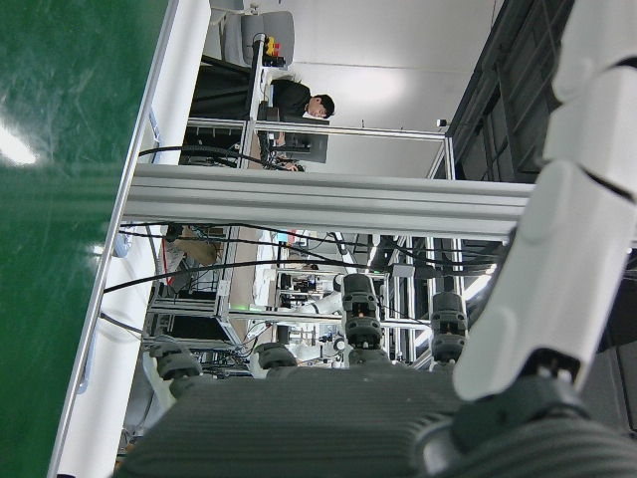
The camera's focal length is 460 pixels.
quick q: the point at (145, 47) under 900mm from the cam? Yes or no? yes
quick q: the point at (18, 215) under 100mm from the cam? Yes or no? no
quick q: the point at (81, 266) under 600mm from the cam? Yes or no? yes
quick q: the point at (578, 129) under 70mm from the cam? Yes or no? no
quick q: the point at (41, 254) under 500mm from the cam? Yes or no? yes
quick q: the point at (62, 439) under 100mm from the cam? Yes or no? no
